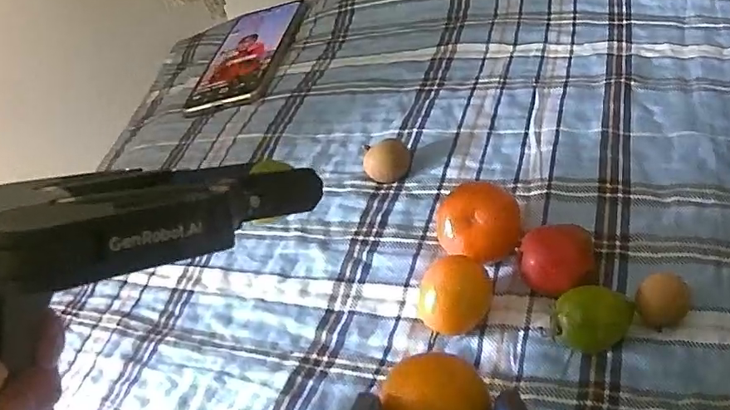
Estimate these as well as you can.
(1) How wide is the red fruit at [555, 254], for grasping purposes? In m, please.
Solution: It measures about 0.032 metres.
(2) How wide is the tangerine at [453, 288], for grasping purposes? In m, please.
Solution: It measures about 0.031 metres.
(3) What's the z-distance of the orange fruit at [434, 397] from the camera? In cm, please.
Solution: Roughly 12.6 centimetres.
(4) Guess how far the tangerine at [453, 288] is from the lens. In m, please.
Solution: That's 0.256 metres.
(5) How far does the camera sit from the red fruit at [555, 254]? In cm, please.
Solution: Approximately 25.0 centimetres.
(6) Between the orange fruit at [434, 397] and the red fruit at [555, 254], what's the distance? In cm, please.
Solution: Approximately 13.7 centimetres.
